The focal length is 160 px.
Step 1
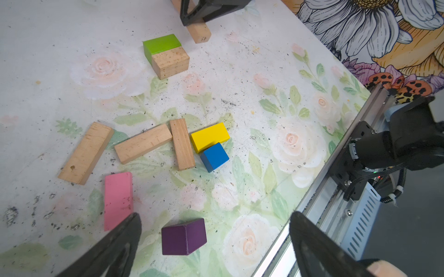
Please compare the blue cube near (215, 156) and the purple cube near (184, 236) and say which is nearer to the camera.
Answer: The purple cube
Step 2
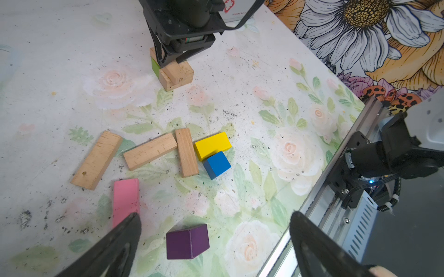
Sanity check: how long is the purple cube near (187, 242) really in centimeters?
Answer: 5.7 centimeters
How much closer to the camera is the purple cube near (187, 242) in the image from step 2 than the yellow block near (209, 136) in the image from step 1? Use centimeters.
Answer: 6.2 centimeters
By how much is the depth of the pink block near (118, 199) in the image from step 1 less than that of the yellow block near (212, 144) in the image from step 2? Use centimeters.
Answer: 7.8 centimeters
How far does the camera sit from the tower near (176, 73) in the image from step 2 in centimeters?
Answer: 28.1 centimeters
